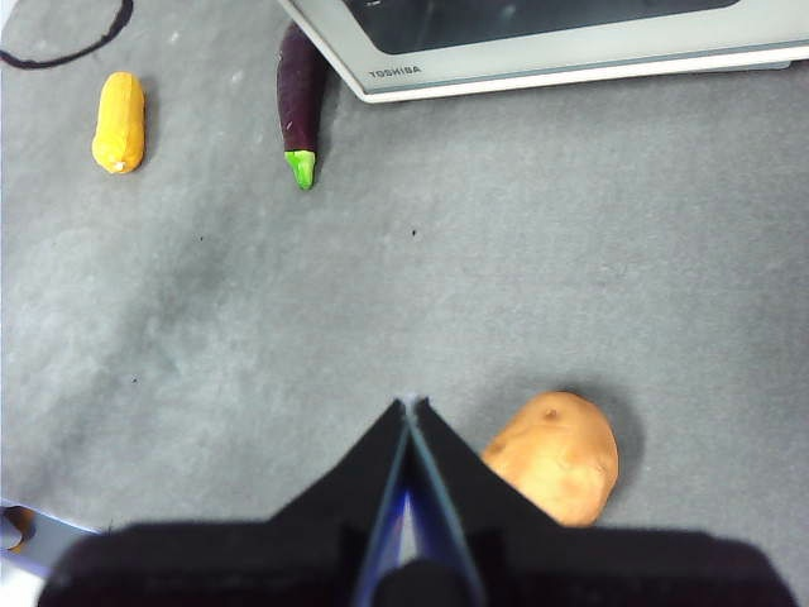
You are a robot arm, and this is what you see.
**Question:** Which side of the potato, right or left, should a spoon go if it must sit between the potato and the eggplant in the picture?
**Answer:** Left.

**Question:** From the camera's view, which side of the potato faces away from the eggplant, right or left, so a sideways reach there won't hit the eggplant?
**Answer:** Right.

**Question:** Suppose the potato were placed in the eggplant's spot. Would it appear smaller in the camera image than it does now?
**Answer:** Yes.

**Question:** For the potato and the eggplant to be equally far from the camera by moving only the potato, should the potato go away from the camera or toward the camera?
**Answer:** Away from the camera.

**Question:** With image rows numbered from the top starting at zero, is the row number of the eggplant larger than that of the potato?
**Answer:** No.

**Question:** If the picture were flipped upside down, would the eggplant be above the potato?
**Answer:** No.

